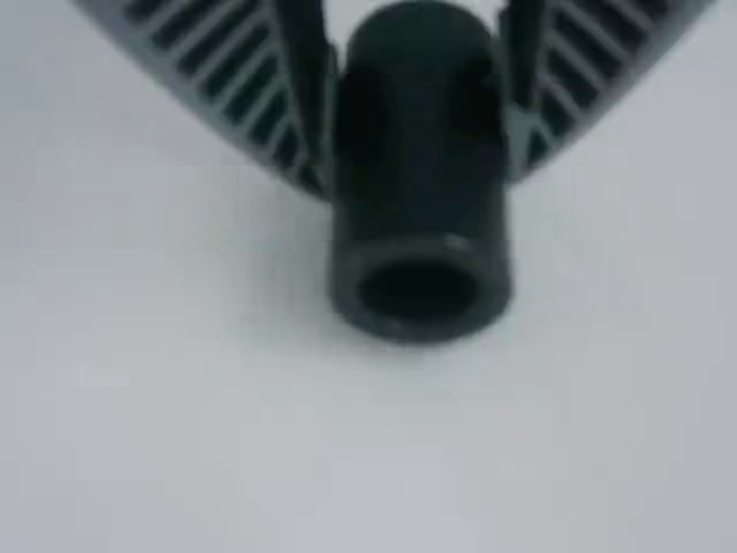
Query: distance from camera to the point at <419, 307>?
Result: About 13.5 cm from the camera.
